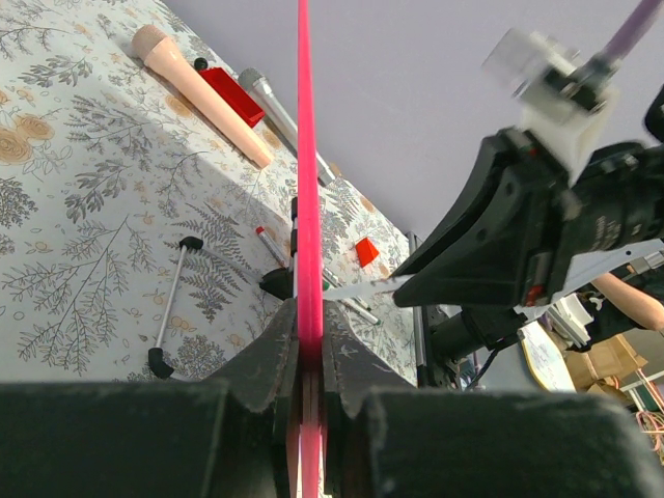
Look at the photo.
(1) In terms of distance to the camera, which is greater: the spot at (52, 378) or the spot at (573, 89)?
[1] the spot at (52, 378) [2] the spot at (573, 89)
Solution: 1
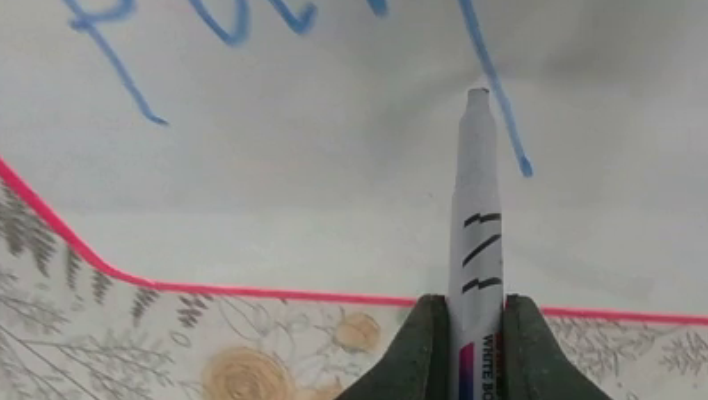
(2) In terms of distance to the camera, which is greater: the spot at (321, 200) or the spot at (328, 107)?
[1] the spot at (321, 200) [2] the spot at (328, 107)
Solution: 1
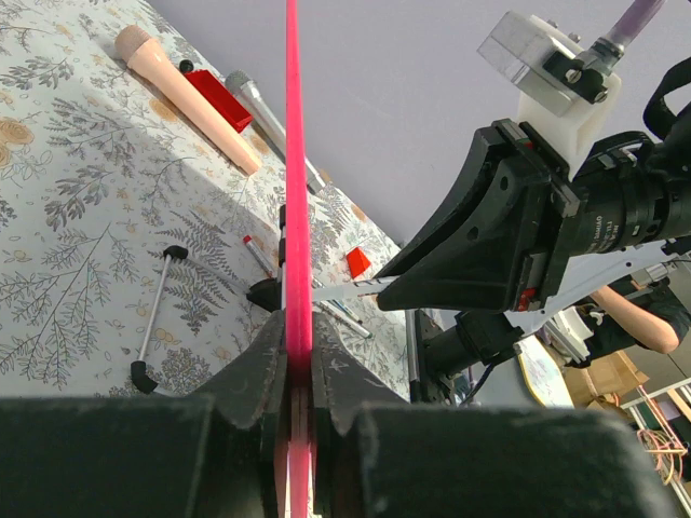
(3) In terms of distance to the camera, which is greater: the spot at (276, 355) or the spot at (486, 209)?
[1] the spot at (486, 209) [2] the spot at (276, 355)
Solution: 1
